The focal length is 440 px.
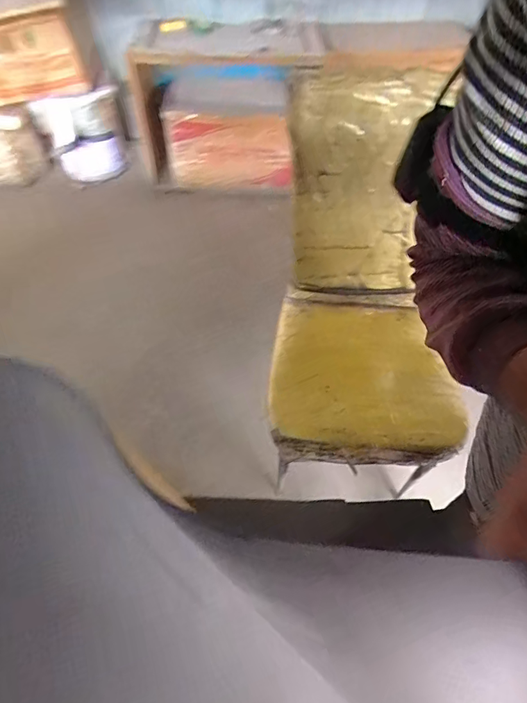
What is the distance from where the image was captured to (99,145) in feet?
6.47

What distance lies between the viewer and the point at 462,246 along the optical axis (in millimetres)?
302

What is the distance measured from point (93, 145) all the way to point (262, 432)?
1.54 m

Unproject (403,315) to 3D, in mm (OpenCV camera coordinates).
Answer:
(317, -82, 1000)

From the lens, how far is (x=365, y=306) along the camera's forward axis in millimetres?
992

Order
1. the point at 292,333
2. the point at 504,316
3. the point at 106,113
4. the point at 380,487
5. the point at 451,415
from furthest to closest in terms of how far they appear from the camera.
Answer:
the point at 106,113 > the point at 380,487 > the point at 292,333 > the point at 451,415 > the point at 504,316

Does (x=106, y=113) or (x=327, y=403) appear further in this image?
(x=106, y=113)

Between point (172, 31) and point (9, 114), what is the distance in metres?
0.73

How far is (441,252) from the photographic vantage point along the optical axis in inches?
12.45

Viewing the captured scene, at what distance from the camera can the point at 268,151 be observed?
6.372ft

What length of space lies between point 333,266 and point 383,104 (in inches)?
12.15

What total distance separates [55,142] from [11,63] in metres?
0.51

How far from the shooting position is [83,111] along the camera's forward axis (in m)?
1.89

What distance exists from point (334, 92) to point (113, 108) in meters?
1.65

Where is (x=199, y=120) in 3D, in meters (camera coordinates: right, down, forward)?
(-0.253, -0.916, 1.757)

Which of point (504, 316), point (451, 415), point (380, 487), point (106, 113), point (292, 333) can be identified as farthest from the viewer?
point (106, 113)

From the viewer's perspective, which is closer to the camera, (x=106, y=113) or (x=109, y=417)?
(x=109, y=417)

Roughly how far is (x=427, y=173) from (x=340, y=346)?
25.30 inches

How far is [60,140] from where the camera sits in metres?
2.09

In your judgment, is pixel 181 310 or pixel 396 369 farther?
pixel 181 310

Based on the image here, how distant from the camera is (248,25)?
1.78m

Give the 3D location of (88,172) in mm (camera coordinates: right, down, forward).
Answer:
(-810, -825, 2042)

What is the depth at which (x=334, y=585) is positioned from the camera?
0.566 ft
